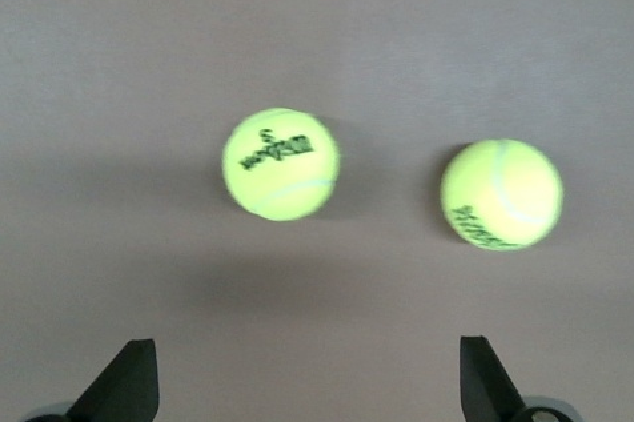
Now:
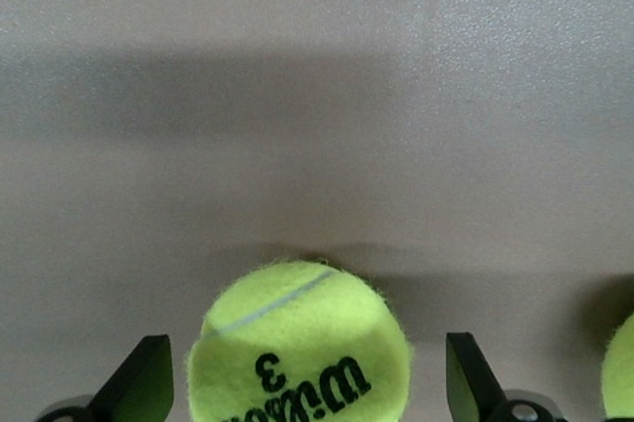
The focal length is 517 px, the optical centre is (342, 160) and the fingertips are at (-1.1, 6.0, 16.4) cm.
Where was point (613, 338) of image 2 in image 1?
[446, 170]
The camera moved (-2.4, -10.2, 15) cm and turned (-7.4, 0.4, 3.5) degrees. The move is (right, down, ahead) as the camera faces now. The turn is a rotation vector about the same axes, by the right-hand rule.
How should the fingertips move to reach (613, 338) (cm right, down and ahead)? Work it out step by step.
In image 1: (446, 170)
Lens distortion: small
With the camera's turn undone = (446, 170) rotated by (7.4, -0.4, -3.5) degrees = (441, 97)
Shift in y = 97 - 338 = -241 px
Pixels from centre = 97 - 160 = -63 px
Depth = (focal length * move down - pixels from centre * move ahead) / shift = (517 * (-10.2) - (-63) * 15) / (-241) = (-5273.4 - (-945)) / (-241) = -4328.4 / (-241) = 18.0 cm
Right of the camera = (x - centre x) * depth / focal length = (613 - 342) * 18.0 / 517 = 9.4 cm
Down from the camera = (y - centre y) * depth / focal length = (338 - 160) * 18.0 / 517 = 6.2 cm
From the fingertips = (right, down, depth) - fingertips = (9.4, 6.2, 18.0) - (-1.1, 6.0, 16.4) = (10.5, 0.2, 1.6) cm
Between the fingers? no
